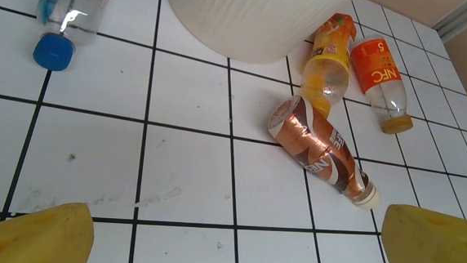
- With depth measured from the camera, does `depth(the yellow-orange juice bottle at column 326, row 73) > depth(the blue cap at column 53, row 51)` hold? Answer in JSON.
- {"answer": "yes"}
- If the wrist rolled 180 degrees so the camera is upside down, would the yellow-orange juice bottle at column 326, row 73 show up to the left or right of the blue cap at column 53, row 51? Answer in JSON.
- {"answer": "left"}
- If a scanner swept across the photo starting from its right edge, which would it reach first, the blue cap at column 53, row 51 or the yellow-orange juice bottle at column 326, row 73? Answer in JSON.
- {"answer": "the yellow-orange juice bottle"}
